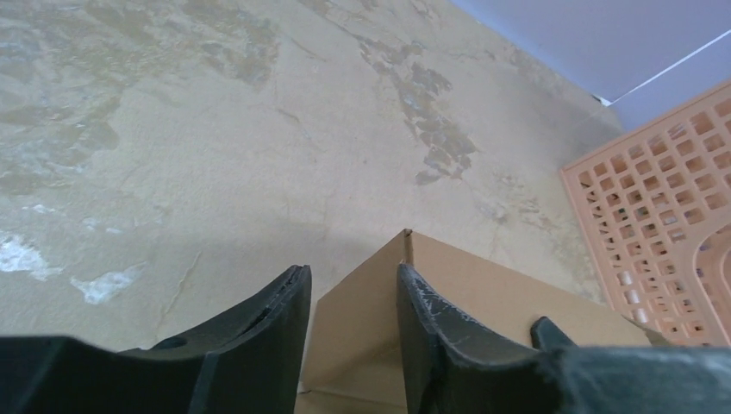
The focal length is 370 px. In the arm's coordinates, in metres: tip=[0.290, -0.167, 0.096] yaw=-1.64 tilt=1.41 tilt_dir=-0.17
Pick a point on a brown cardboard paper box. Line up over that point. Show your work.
Brown cardboard paper box: at (351, 371)
Where the gripper would land: (277, 322)
Offset right in the image ≈ 0.026 m
Offset up in the image ≈ -0.028 m
Image right, in the arm's axes = (cos(yaw), sin(yaw)) = (cos(-1.64), sin(-1.64)) = (-0.069, -0.998)
Image up, in the arm's axes = (-sin(yaw), cos(yaw)) = (0.998, -0.069)
Move = offset right · image right + offset up · image up = 0.026 · (-0.069, -0.998) + (-0.028) · (0.998, -0.069) = (-0.030, -0.024) m
Target = tip + move = (0.290, -0.167) + (-0.030, -0.024) = (0.260, -0.191) m
Length of the move = √((-0.030)² + (-0.024)²) = 0.038 m
Lined up already (within 0.02 m)? 0.038 ≥ 0.02, so no
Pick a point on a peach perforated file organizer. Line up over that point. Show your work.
Peach perforated file organizer: at (648, 187)
Where the gripper would land: (277, 322)
Offset right in the image ≈ 0.372 m
Offset up in the image ≈ 0.181 m
Image right, in the arm's axes = (cos(yaw), sin(yaw)) = (cos(-1.64), sin(-1.64)) = (-0.069, -0.998)
Image up, in the arm's axes = (-sin(yaw), cos(yaw)) = (0.998, -0.069)
Move = offset right · image right + offset up · image up = 0.372 · (-0.069, -0.998) + 0.181 · (0.998, -0.069) = (0.155, -0.384) m
Target = tip + move = (0.290, -0.167) + (0.155, -0.384) = (0.445, -0.551) m
Length of the move = √(0.155² + (-0.384)²) = 0.414 m
Lined up already (within 0.02 m)? 0.414 ≥ 0.02, so no
